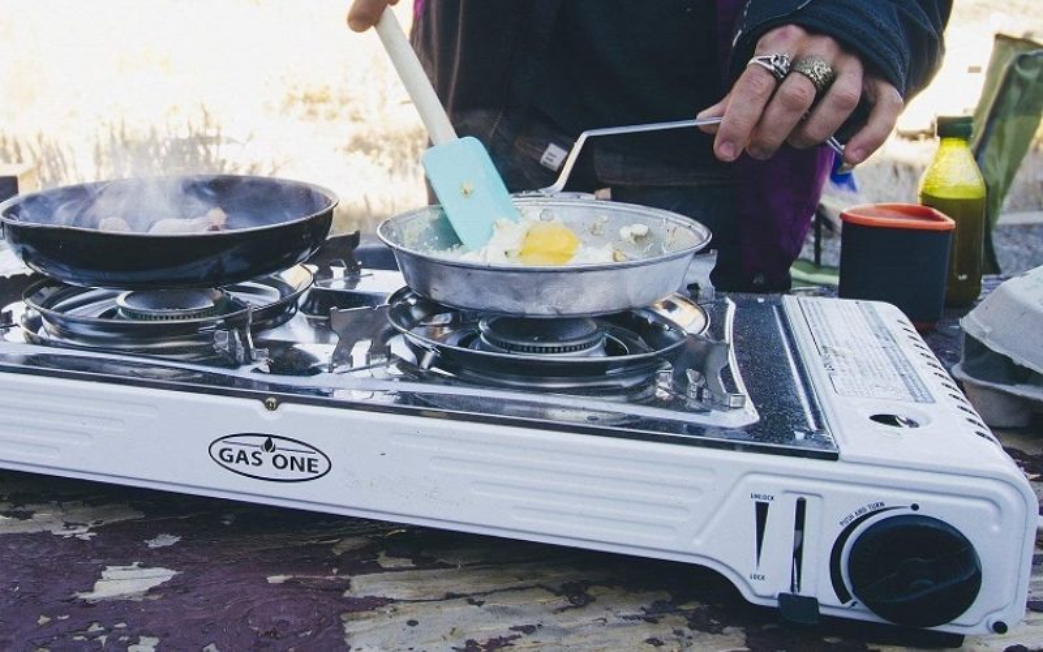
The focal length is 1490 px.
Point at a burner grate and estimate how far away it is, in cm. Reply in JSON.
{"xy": [541, 346], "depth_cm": 85.6}
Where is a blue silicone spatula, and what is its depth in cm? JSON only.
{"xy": [449, 151], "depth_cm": 96.3}
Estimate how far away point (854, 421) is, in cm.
78.5
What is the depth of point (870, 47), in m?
0.932
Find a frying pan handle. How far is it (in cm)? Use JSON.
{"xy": [640, 129], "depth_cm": 93.2}
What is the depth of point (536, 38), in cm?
120.6
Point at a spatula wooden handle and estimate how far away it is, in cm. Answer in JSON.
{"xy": [415, 78], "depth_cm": 100.9}
